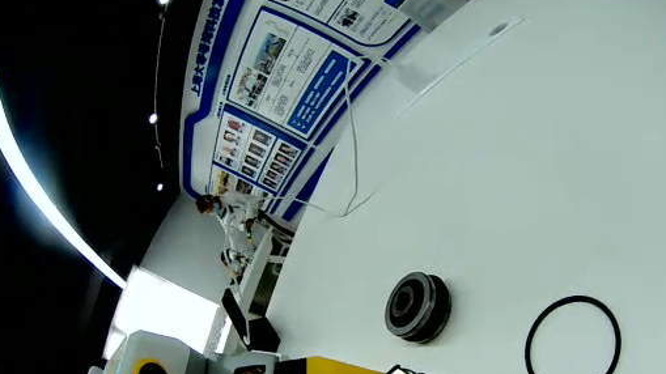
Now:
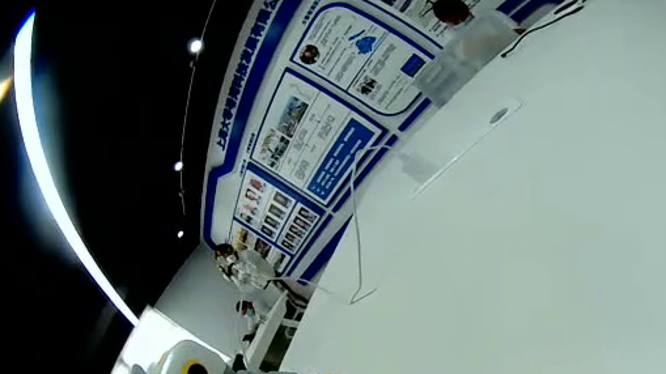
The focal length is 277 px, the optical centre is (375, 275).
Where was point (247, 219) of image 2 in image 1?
[227, 161]
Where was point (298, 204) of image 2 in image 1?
[279, 140]
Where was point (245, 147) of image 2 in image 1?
[221, 89]
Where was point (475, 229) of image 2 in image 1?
[487, 118]
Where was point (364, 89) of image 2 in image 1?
[345, 21]
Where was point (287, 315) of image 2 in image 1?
[273, 252]
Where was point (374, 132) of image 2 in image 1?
[357, 63]
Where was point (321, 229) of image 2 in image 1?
[303, 163]
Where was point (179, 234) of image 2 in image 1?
[159, 187]
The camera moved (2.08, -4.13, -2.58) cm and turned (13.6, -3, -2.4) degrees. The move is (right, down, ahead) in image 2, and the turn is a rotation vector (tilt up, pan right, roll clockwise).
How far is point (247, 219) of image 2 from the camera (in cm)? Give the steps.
Same point in image 1: (227, 161)
Lens distortion: too large to triangulate
Estimated depth ≈ 335.8 cm
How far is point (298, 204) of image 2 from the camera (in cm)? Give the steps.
Same point in image 1: (279, 140)
Lens distortion: too large to triangulate
Estimated depth ≈ 298.5 cm
